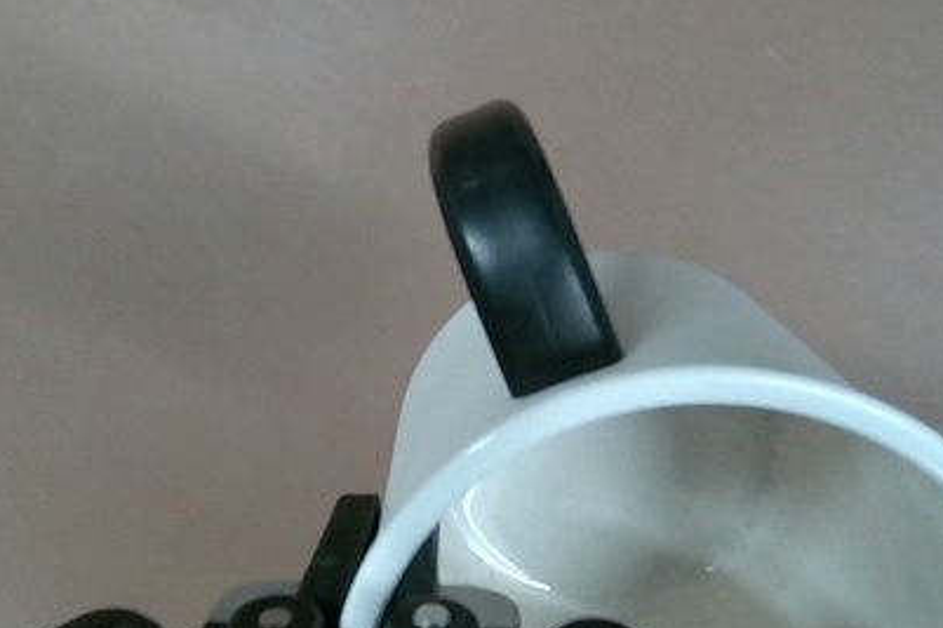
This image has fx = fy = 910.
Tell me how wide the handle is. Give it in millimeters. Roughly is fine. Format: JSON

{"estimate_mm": 15}

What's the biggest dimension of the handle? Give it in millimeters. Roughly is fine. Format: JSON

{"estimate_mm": 38}

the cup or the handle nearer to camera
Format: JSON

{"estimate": "handle"}

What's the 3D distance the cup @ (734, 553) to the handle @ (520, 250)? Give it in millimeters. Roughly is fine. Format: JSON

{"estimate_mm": 110}

